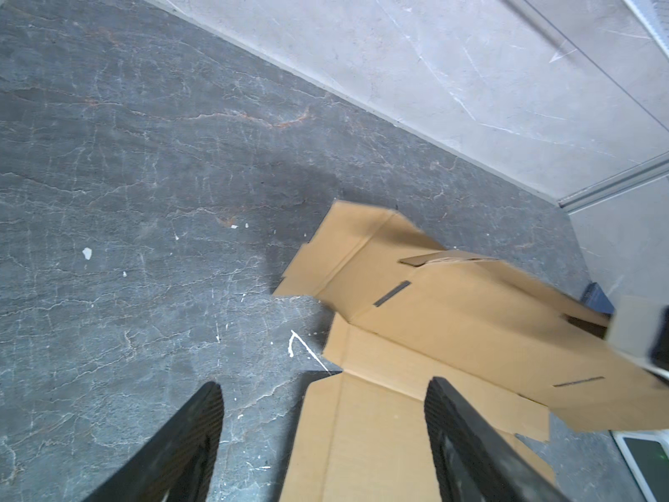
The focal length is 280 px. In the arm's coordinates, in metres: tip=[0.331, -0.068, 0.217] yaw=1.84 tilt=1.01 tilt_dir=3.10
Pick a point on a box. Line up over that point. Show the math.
Box: at (439, 312)
Going straight down, the gripper lands at: (226, 395)
Gap right in the picture ≈ 0.184 m
Gap up in the picture ≈ 0.069 m
Picture right, in the arm's axes = (cos(yaw), sin(yaw)) = (cos(1.84), sin(1.84)) = (-0.266, 0.964)
Picture up, in the arm's axes = (-sin(yaw), cos(yaw)) = (-0.964, -0.266)
Move = gap right × picture right + gap up × picture up = 0.184 × (-0.266, 0.964) + 0.069 × (-0.964, -0.266) = (-0.115, 0.159) m
Goal = tip + move = (0.331, -0.068) + (-0.115, 0.159) = (0.216, 0.091) m
Length of the move = √((-0.115)² + 0.159²) = 0.196 m
Lined up before moving (within 0.02 m)? 0.196 ≥ 0.02, so no
